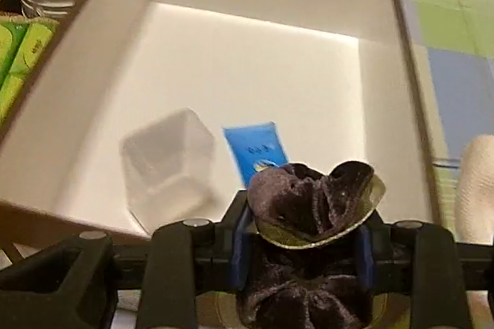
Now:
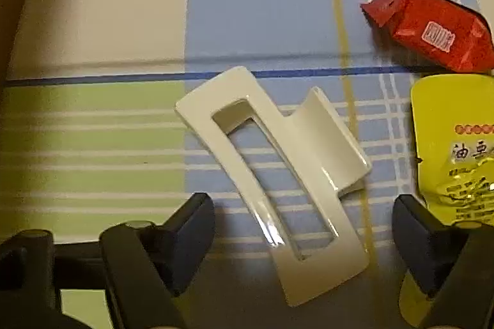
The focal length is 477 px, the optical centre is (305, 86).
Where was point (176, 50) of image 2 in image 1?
[444, 153]
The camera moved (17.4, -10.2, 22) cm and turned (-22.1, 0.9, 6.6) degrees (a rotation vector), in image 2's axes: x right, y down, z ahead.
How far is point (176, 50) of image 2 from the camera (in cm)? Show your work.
Match in image 1: (444, 153)
Lens distortion: too large to triangulate
Estimated depth: about 19.9 cm
